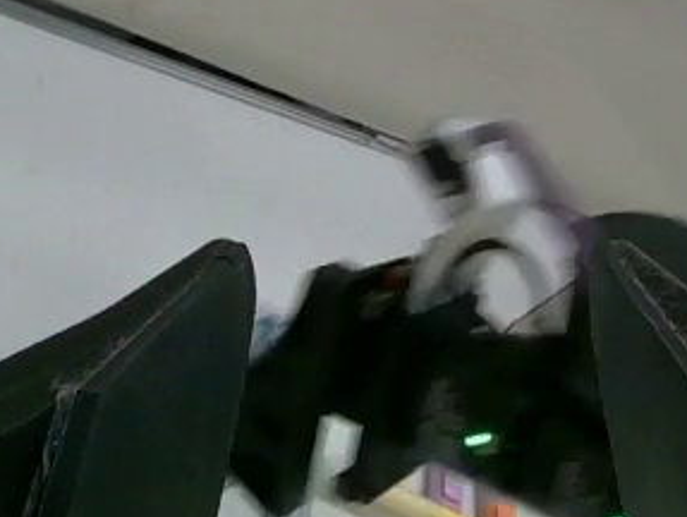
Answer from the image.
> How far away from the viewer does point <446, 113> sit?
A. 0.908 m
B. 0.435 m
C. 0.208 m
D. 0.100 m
A. 0.908 m
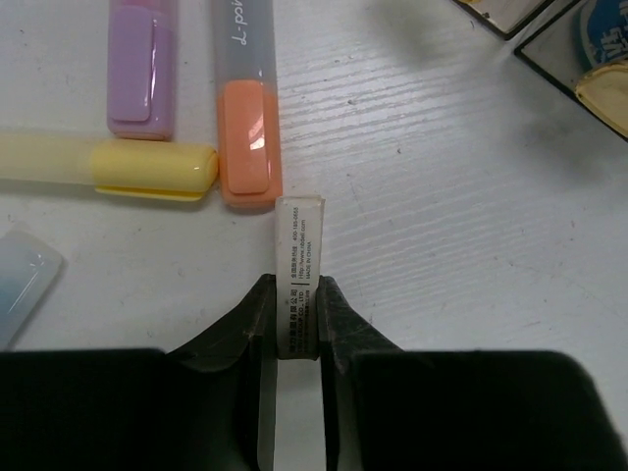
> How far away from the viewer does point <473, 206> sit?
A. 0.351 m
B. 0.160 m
B. 0.160 m
